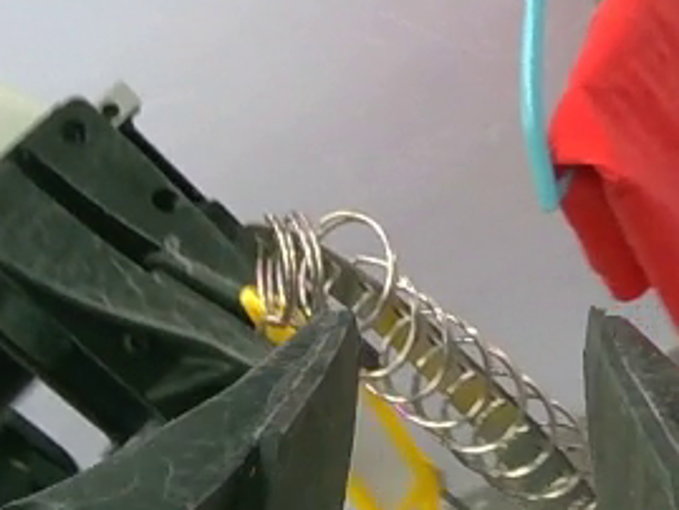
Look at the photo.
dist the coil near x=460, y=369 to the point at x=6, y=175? ~156 mm
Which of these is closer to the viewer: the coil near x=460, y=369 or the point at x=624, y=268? The coil near x=460, y=369
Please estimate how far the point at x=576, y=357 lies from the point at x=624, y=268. ~387 mm
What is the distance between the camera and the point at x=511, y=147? ~858 mm
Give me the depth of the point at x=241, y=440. ~97 mm
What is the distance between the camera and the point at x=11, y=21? ~746 mm
